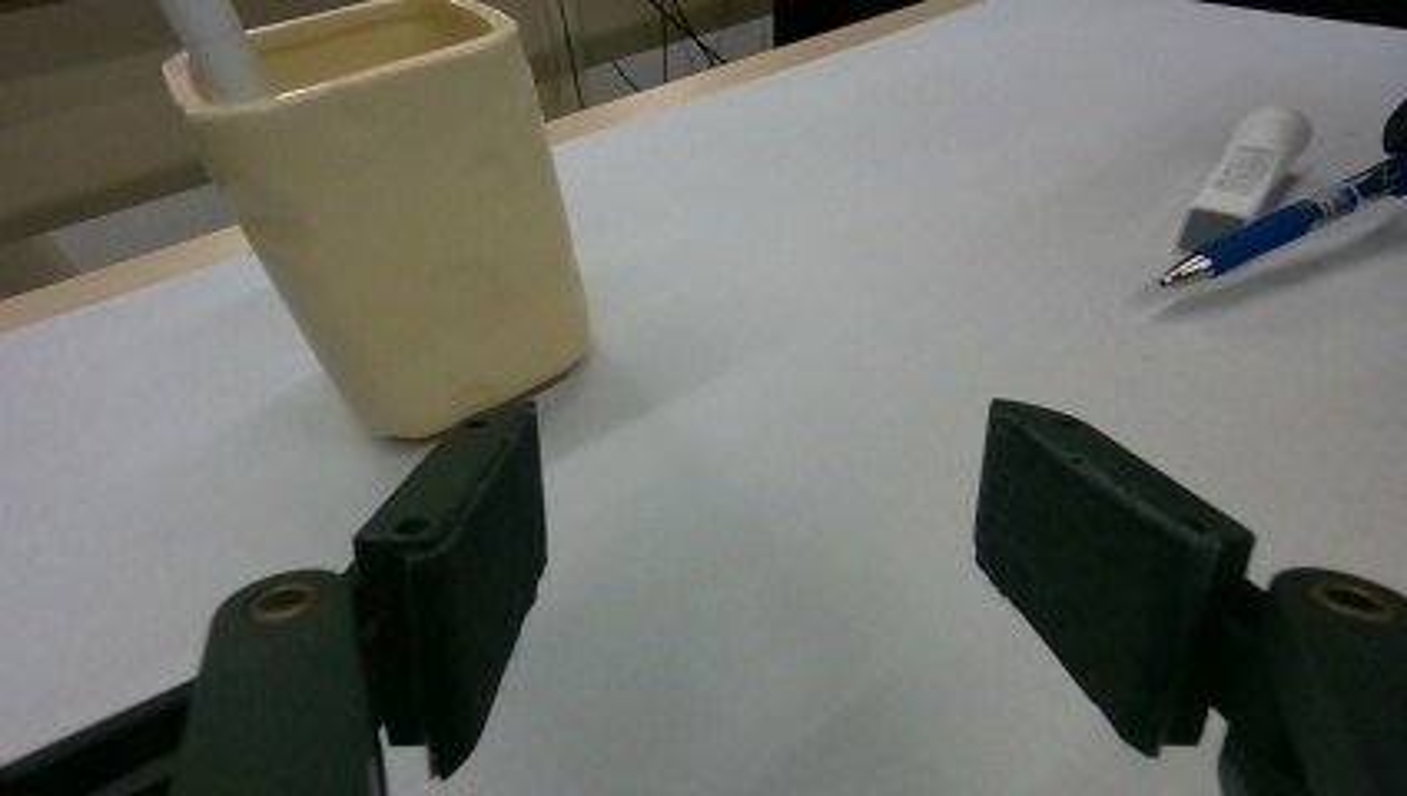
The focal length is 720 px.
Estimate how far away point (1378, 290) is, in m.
0.24
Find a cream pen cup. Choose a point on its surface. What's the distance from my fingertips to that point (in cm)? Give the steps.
Where the fingertips would meet: at (763, 446), depth ≈ 11.4 cm
Cream pen cup: at (389, 213), depth ≈ 18.2 cm
Ahead = object depth − fingertip depth = 18.2 − 11.4 = 6.8 cm
Right of the fingertips ≈ -8.9 cm
Down from the fingertips ≈ -5.4 cm
Distance = √(ahead² + right² + down²) = √(6.8² + (-8.9)² + (-5.4)²) = 12.4 cm
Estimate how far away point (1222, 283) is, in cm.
25.7
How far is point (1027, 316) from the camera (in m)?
0.25
